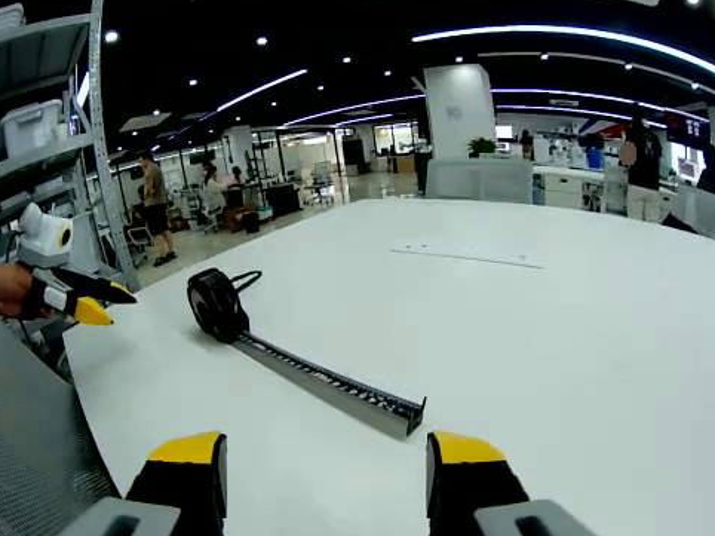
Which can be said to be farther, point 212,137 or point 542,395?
point 212,137

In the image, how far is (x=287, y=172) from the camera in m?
5.301

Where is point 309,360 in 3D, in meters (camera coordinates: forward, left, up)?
(0.312, 0.049, -0.095)

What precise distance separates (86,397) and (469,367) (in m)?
0.437

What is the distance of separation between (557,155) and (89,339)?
5535 mm

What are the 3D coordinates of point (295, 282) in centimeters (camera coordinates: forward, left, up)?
(52.1, 10.3, -2.5)

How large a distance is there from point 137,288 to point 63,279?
2.488ft

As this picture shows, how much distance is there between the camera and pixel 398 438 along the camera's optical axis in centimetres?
20.7

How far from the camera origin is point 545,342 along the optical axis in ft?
0.945

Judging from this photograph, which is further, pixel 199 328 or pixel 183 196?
pixel 183 196

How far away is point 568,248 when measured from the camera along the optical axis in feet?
1.764

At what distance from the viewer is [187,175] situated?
5.093 metres

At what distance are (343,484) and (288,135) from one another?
233.69 inches

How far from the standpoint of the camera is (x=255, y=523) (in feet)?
0.466

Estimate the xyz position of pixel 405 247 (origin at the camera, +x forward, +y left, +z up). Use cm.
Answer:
(63.0, -9.7, 4.2)

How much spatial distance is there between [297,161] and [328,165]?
0.609 metres

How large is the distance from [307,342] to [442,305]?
177 millimetres

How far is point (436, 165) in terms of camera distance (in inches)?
47.71

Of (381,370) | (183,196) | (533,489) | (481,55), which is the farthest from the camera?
(183,196)

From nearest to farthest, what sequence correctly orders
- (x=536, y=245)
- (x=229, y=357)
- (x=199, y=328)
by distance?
1. (x=229, y=357)
2. (x=199, y=328)
3. (x=536, y=245)

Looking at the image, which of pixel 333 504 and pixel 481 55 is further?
pixel 481 55

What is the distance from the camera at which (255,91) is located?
4.653 meters

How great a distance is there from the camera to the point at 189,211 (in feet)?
16.592
